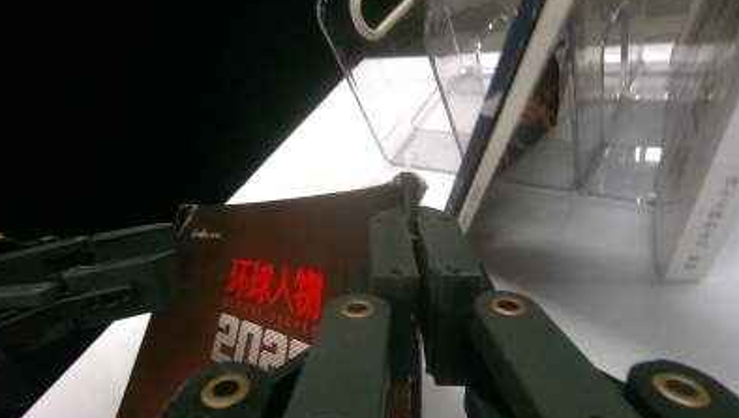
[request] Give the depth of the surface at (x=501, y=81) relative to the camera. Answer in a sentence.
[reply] The distance from the camera to the surface at (x=501, y=81) is 0.157 m.
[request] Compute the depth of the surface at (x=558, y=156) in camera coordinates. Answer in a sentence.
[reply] The distance between the camera and the surface at (x=558, y=156) comes out to 0.282 m.
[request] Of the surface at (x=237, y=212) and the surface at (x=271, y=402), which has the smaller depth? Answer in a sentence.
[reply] Comparing the surface at (x=237, y=212) and the surface at (x=271, y=402), the smaller distance from the camera belongs to the surface at (x=271, y=402).
